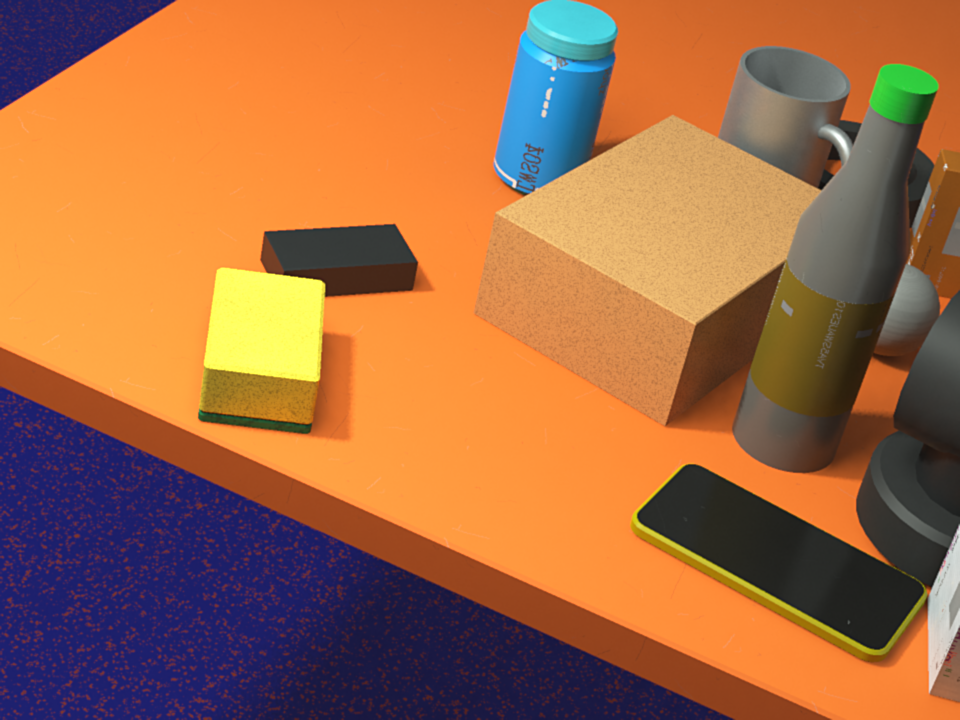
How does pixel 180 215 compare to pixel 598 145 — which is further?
pixel 598 145

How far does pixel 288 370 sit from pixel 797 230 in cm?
27.5

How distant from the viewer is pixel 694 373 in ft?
3.564

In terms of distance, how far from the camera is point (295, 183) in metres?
1.227

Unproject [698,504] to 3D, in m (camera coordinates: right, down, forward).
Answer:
(0.115, 0.076, 1.027)

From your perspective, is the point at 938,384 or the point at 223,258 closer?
the point at 938,384

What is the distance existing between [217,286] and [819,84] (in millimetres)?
432

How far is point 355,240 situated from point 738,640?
0.344m

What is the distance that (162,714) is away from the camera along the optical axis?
1948 millimetres

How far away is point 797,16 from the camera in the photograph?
5.146 ft

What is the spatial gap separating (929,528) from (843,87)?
342 millimetres

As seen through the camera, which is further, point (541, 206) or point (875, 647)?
point (541, 206)

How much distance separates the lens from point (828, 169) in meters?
1.370

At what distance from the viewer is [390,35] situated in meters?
1.413

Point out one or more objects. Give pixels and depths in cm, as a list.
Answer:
- jar (555, 94): 121.4 cm
- box (343, 258): 112.9 cm

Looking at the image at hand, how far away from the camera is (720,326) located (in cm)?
108.3

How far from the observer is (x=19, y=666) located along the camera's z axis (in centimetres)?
196.5

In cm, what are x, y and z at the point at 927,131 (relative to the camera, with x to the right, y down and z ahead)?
(33.1, -16.9, 144.5)
